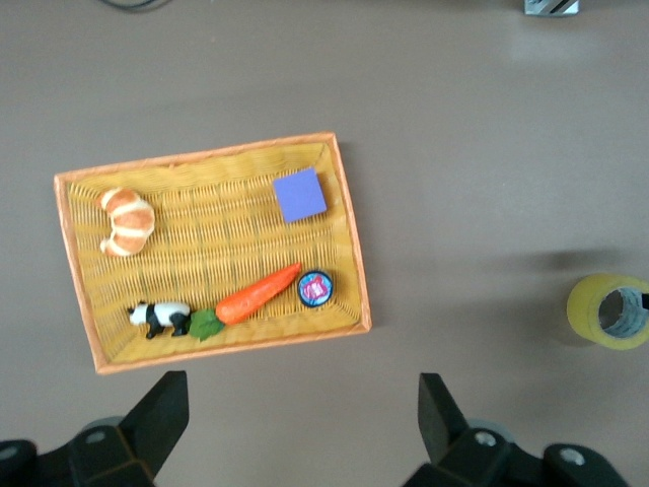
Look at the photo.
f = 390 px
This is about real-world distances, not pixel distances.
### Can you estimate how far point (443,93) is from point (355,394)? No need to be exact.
485 mm

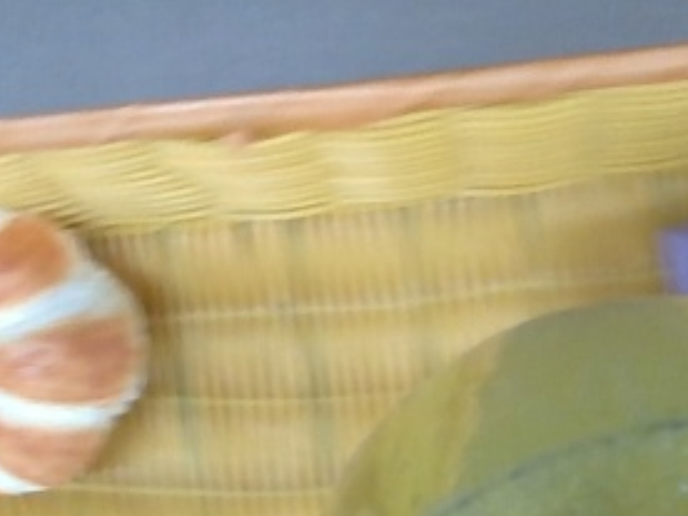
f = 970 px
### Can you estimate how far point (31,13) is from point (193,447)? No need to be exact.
166 mm

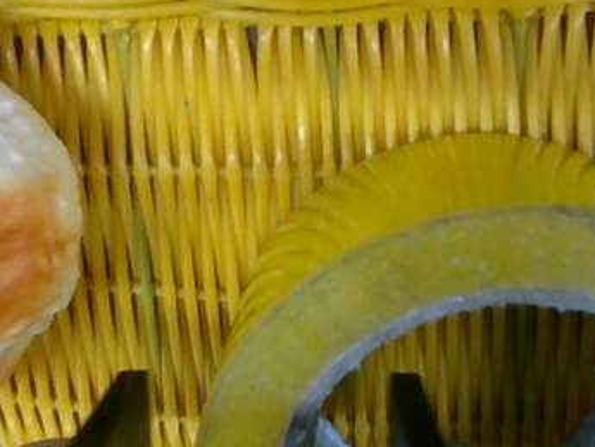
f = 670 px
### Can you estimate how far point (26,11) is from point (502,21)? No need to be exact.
102 mm

